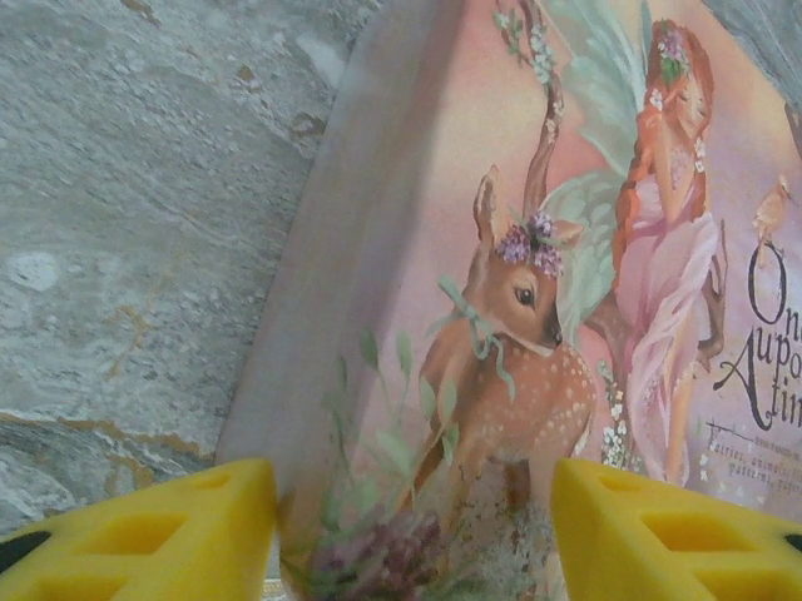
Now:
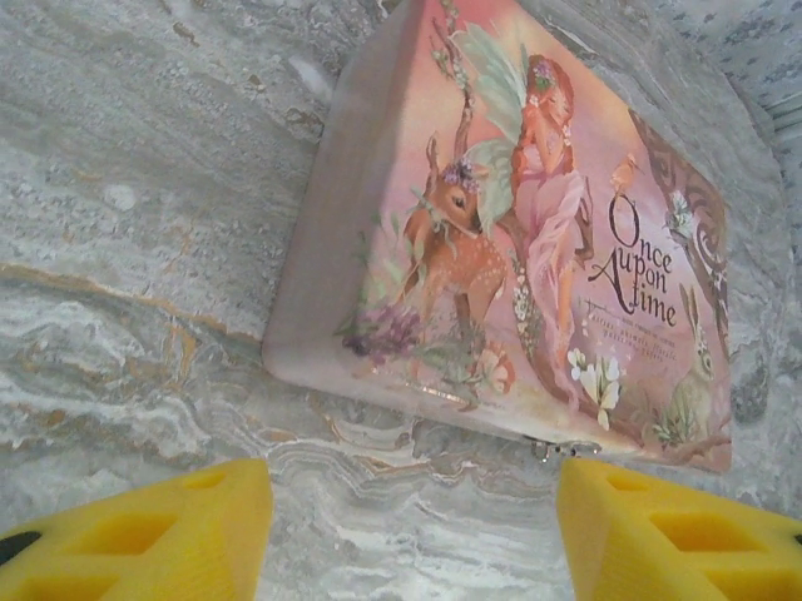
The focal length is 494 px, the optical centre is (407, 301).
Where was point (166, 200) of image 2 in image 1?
[107, 269]
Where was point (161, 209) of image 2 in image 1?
[99, 283]
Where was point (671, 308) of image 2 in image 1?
out of view
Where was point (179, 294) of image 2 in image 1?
[129, 408]
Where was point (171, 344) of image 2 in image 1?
[115, 484]
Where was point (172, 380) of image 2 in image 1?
hidden
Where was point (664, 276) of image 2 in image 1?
out of view
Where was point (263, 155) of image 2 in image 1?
[257, 187]
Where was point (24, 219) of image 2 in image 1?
out of view
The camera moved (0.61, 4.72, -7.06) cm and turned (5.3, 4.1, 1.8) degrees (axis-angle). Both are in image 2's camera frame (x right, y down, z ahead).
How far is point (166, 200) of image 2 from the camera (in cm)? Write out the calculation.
In image 1: (107, 269)
Lens distortion: small
With the camera's turn undone = (107, 269) rotated by (-5.3, -4.1, -1.8) degrees = (56, 325)
Disparity in y = 325 - 200 = 125 px
Pixels from centre = 325 - 301 = 24 px
Depth = (focal length * move down - pixels from centre * move ahead) / disparity = (494 * 4.72 - 24 * (-7.06)) / 125 = (2331.68 - (-169.44)) / 125 = 2501.12 / 125 = 20.0 cm
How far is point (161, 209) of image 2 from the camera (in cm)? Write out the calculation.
In image 1: (99, 283)
Lens distortion: small
With the camera's turn undone = (99, 283) rotated by (-5.3, -4.1, -1.8) degrees = (47, 340)
Disparity in y = 340 - 209 = 131 px
Pixels from centre = 340 - 301 = 39 px
Depth = (focal length * move down - pixels from centre * move ahead) / disparity = (494 * 4.72 - 39 * (-7.06)) / 131 = (2331.68 - (-275.34)) / 131 = 2607.02 / 131 = 19.9 cm
